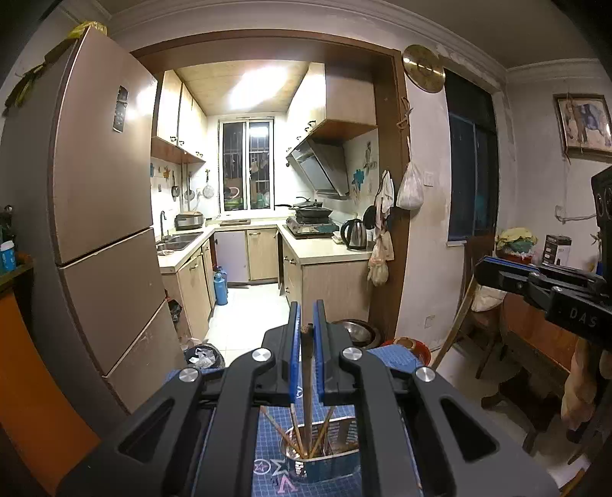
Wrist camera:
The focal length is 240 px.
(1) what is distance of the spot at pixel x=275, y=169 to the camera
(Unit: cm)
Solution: 320.0 centimetres
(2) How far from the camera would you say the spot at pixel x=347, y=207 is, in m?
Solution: 2.090 metres
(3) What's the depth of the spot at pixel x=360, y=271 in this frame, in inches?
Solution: 62.6 inches
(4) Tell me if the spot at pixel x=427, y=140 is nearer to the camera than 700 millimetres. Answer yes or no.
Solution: No
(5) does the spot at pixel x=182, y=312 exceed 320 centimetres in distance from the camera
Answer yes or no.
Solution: No
